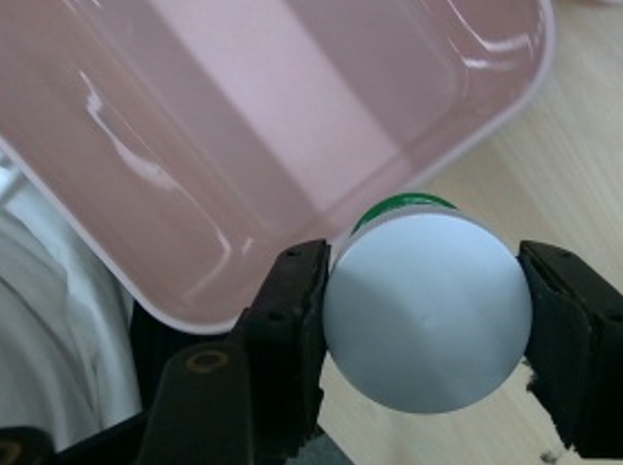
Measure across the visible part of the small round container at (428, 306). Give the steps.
Actual size: about 3.3 cm
Opposite edges: (340, 254), (512, 369)
Size in the image = sqrt((512 - 340)^2 + (369 - 254)^2) = 207 px
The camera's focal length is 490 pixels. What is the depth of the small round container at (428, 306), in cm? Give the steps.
Distance = focal length * actual size / size in the image = 490 * 3.3 / 207 = 7.8 cm
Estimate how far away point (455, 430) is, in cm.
31.0
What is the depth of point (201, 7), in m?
0.26
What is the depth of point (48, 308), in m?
0.31
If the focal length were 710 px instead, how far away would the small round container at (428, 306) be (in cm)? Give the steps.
Distance = focal length * actual size / size in the image = 710 * 3.3 / 207 = 11.3 cm
